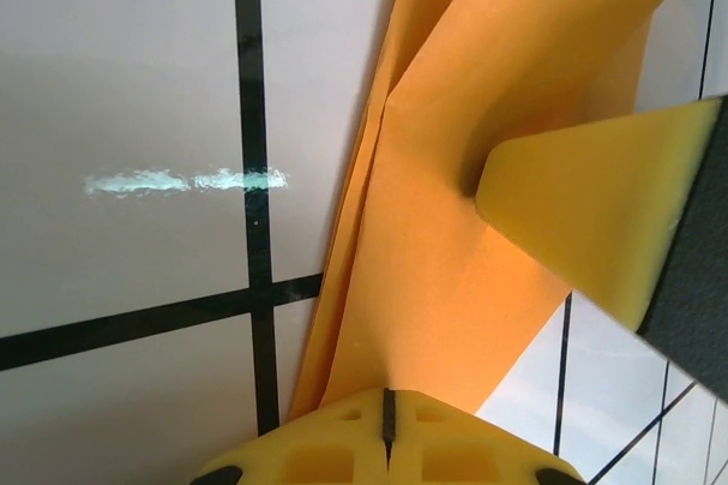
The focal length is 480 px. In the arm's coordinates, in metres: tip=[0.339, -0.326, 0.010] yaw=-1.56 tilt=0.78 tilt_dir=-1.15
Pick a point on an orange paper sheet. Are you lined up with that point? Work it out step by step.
Orange paper sheet: at (505, 40)
Where the gripper would land if it went straight down: (376, 407)
Offset right in the picture ≈ 0.030 m
Offset up in the picture ≈ 0.074 m
Picture right, in the arm's axes = (cos(yaw), sin(yaw)) = (cos(-1.56), sin(-1.56)) = (0.011, -1.000)
Picture up, in the arm's axes = (-sin(yaw), cos(yaw)) = (1.000, 0.011)
Move = offset right * picture right + offset up * picture up = 0.030 * (0.011, -1.000) + 0.074 * (1.000, 0.011) = (0.074, -0.029) m
New position = tip + move = (0.339, -0.326) + (0.074, -0.029) = (0.413, -0.355) m
Length of the move = sqrt(0.074^2 + (-0.029)^2) = 0.079 m
Lined up (within 0.02 m)? 0.079 >= 0.02, so no
